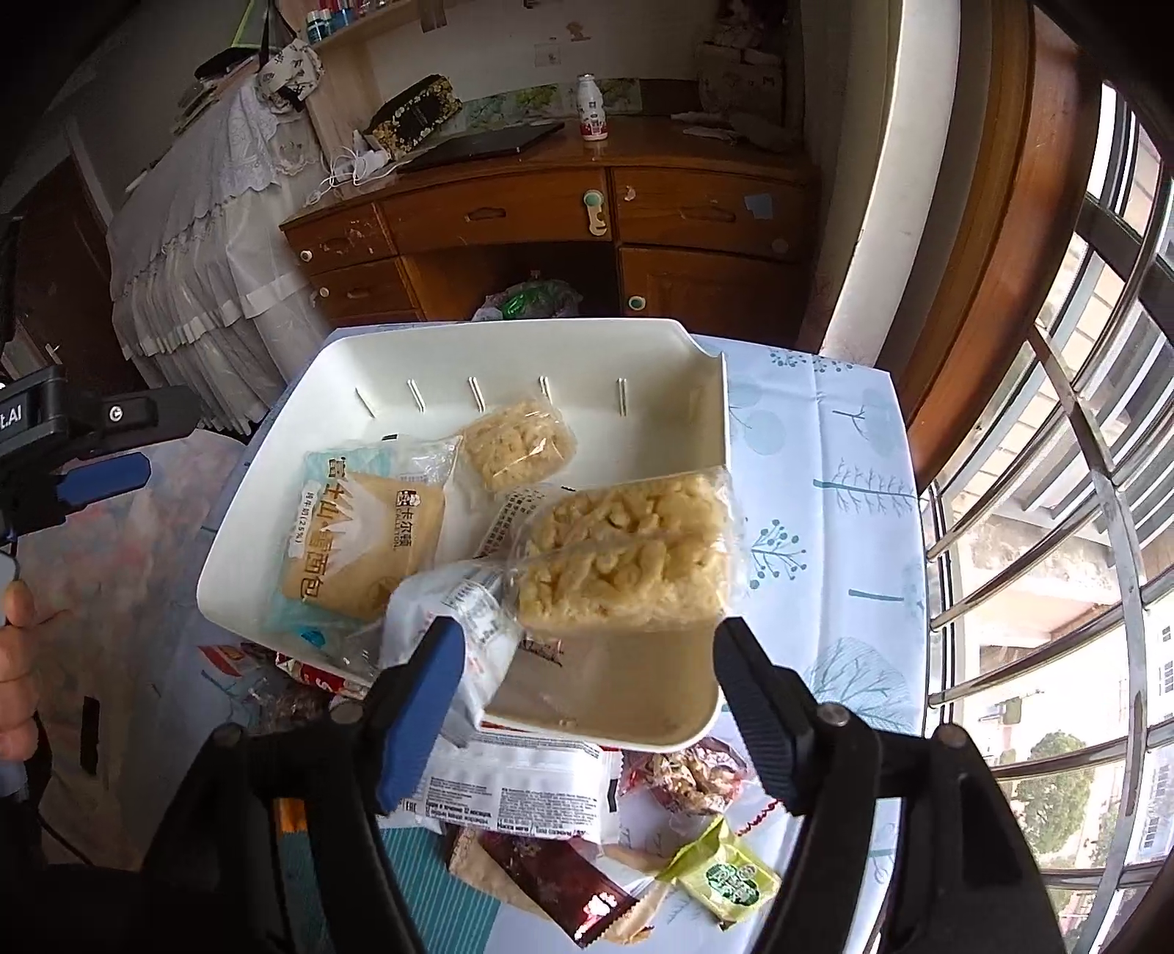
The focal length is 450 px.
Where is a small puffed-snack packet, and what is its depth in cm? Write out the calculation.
Position in the image: (518, 441)
Opposite edges: (475, 471), (562, 418)
Span in the image = sqrt((562 - 475)**2 + (471 - 418)**2) = 102 px
True span ~ 7.0 cm
Depth = focal length * true span / span in the image = 450 * 7.0 / 102 = 30.9 cm
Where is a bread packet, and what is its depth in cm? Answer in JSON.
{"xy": [360, 544], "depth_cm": 25.8}
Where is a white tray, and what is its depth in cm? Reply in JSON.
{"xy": [514, 353], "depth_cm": 30.3}
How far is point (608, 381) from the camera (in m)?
0.31
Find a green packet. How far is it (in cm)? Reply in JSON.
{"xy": [727, 878], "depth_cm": 15.7}
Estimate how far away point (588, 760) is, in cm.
18.7
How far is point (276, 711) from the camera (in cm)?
21.6
